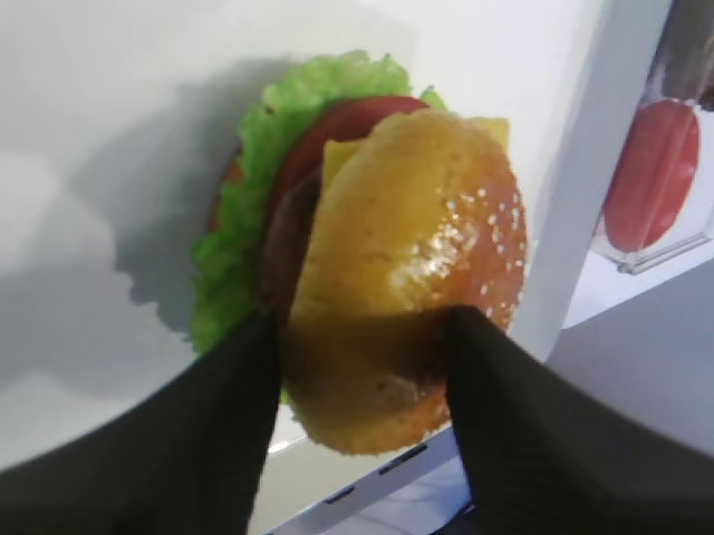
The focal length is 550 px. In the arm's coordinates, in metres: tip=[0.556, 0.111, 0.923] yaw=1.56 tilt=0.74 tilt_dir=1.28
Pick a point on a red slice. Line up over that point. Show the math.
Red slice: pixel (655, 172)
Going straight down, the gripper lands at: (363, 367)
Offset right in the image ≈ 0.217 m
Offset up in the image ≈ -0.027 m (measured parallel to the ground, though from here the point appears above the landing spot)
Image right, in the arm's axes = (cos(yaw), sin(yaw)) = (cos(1.56), sin(1.56)) = (0.011, 1.000)
Image up, in the arm's axes = (-sin(yaw), cos(yaw)) = (-1.000, 0.011)
Move = offset right × image right + offset up × image up = 0.217 × (0.011, 1.000) + (-0.027) × (-1.000, 0.011) = (0.029, 0.217) m
Goal = tip + move = (0.556, 0.111) + (0.029, 0.217) = (0.585, 0.328) m
Length of the move = √(0.029² + 0.217²) = 0.219 m
Already lined up (within 0.02 m)? 0.219 ≥ 0.02, so no
